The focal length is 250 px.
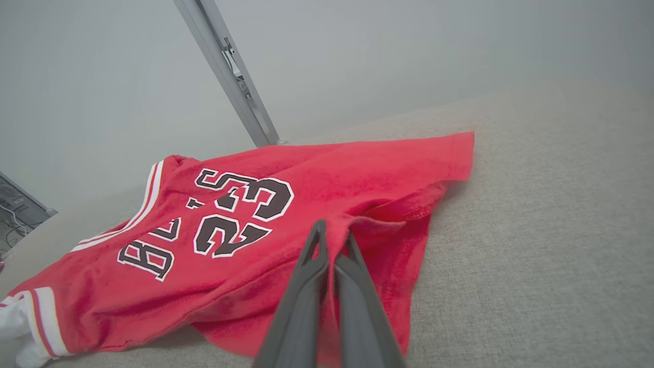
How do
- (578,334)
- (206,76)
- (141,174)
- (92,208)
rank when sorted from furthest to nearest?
1. (141,174)
2. (206,76)
3. (92,208)
4. (578,334)

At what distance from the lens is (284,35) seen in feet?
1.69

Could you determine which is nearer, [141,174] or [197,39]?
[197,39]

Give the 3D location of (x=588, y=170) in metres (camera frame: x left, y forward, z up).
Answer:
(-0.197, 0.181, 0.010)

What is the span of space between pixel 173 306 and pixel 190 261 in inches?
1.29

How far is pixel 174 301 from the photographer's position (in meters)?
0.17

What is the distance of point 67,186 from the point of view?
83.7 centimetres

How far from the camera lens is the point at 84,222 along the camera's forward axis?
1.283ft

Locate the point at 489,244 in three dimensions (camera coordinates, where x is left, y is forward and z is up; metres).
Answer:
(-0.102, 0.156, -0.038)

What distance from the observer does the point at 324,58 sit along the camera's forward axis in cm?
53.6

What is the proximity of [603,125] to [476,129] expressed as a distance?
105mm

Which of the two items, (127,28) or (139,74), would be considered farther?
(139,74)

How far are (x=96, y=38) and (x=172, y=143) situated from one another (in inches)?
11.06

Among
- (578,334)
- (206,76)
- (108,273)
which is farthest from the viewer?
(206,76)

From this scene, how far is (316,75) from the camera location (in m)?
0.56

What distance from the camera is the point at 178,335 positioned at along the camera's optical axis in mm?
165

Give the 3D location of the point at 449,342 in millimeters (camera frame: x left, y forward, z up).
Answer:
(-60, 120, -77)

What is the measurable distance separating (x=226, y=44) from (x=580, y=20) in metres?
0.70

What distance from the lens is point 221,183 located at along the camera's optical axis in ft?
0.83

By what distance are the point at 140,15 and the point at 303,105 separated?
0.38 m

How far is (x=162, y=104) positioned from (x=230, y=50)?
0.24 m

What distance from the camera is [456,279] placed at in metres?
0.14
